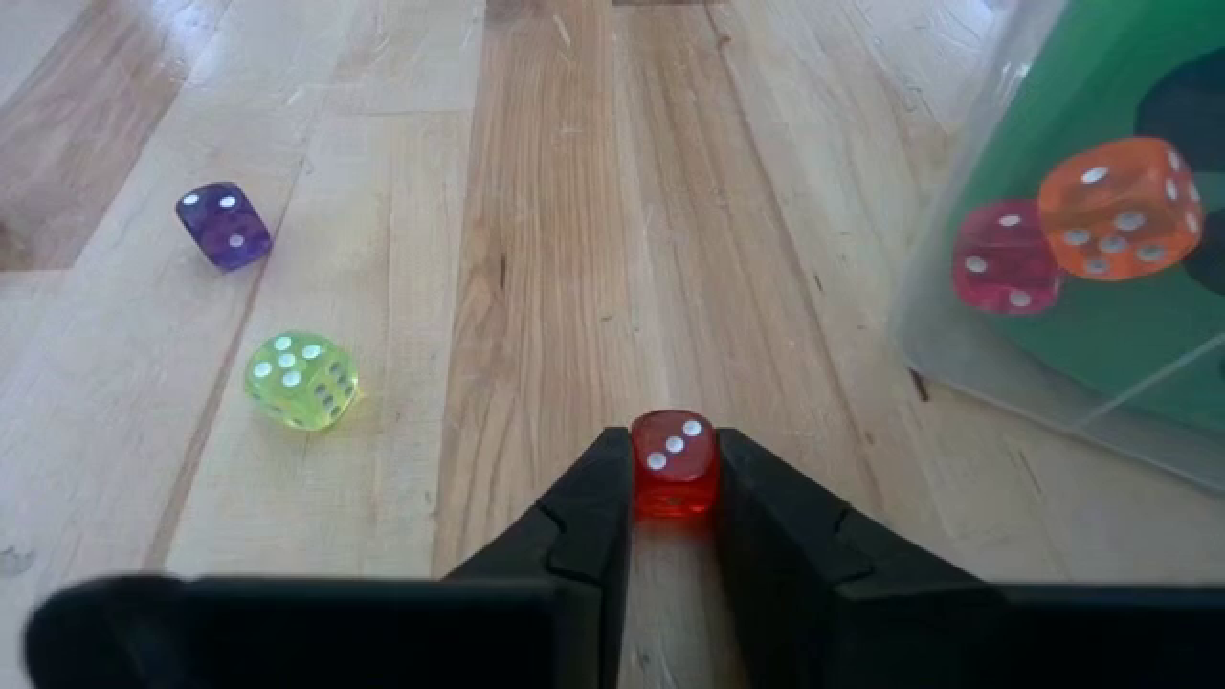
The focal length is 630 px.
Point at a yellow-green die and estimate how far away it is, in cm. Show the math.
Position in the image: (301, 379)
Edges: (255, 348), (347, 410)
Apparent size = sqrt((347 - 255)^2 + (410 - 348)^2) = 111 px
Physical size: about 2.0 cm
Distance from the camera = focal length * physical size / apparent size = 630 * 2.0 / 111 = 11.4 cm
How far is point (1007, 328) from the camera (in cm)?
10.6
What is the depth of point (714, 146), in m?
0.17
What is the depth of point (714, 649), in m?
0.10
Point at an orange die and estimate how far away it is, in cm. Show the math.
Position in the image: (1118, 203)
Edges: (1099, 146), (1138, 276)
Apparent size = sqrt((1138 - 1099)^2 + (276 - 146)^2) = 136 px
Physical size: about 1.9 cm
Distance from the camera = focal length * physical size / apparent size = 630 * 1.9 / 136 = 8.8 cm
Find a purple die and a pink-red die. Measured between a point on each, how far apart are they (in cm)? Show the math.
Purple die: pixel (226, 222), depth: about 13.5 cm
Pink-red die: pixel (1003, 255), depth: about 9.4 cm
Difference in the image plane: about 14.4 cm
Depth difference = 13.5 - 9.4 = 4.1 cm
Total distance = sqrt(difference in the image plane^2 + depth difference^2) = sqrt(14.4^2 + 4.1^2) = 15.0 cm
